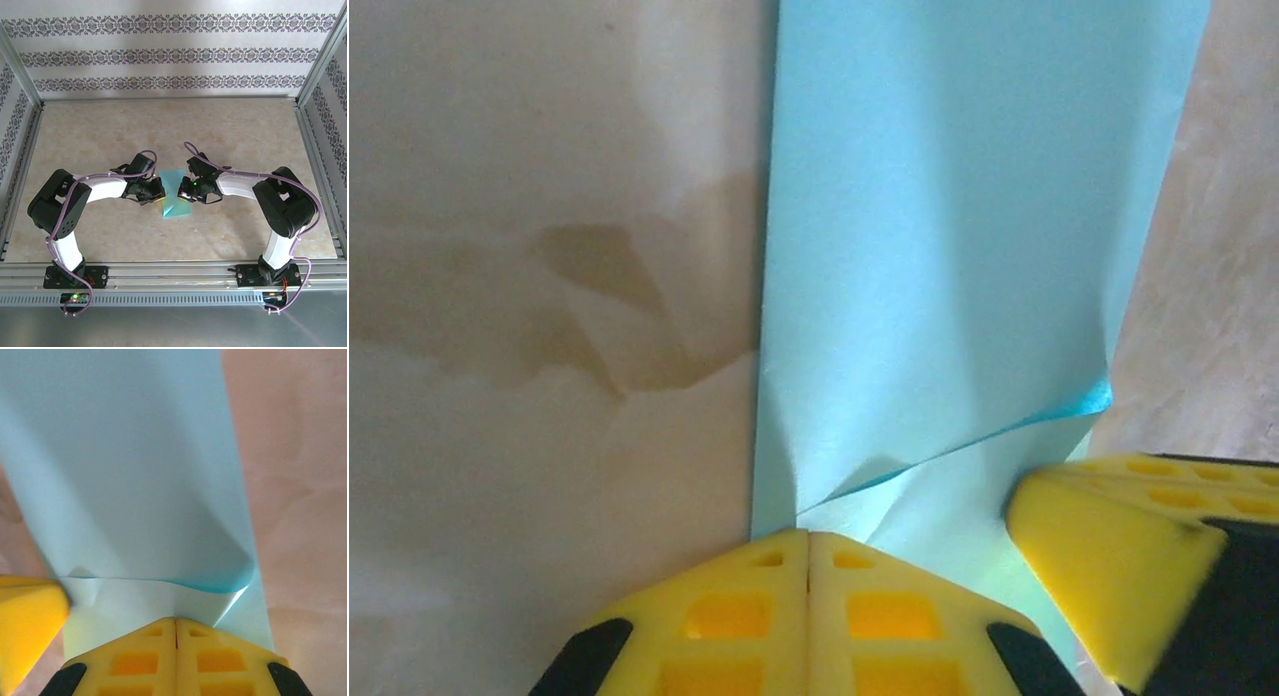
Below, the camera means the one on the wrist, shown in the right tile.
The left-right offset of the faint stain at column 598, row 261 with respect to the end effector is 0.023 metres left.
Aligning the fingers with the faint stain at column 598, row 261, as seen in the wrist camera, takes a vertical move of 0.054 metres up.
